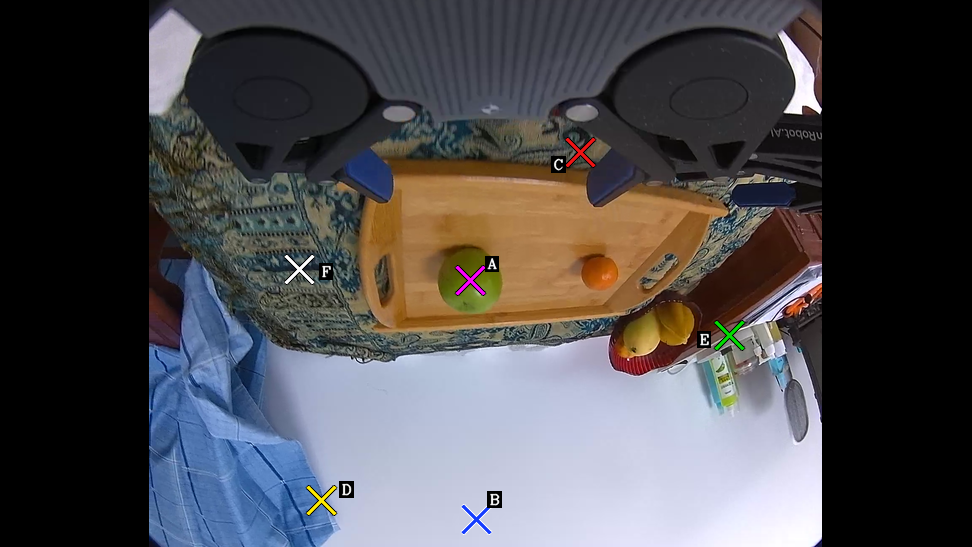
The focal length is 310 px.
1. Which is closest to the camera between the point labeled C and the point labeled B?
point labeled C
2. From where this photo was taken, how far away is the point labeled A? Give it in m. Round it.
0.27
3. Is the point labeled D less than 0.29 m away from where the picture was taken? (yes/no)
No.
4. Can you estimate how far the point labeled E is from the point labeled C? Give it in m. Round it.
0.61
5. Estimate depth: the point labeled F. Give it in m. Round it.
0.29
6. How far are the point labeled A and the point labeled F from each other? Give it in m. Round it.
0.19
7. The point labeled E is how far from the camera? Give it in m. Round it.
0.54
